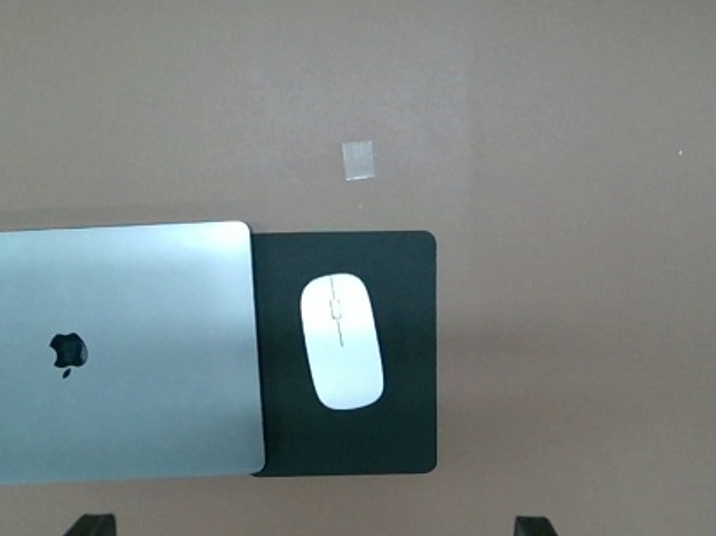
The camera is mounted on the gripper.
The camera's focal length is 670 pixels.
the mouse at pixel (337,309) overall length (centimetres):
11.1
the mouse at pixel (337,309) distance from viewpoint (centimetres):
54.2
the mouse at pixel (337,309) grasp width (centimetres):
5.7
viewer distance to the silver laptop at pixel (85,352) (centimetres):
54.6
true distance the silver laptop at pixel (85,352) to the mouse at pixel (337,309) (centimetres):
20.8
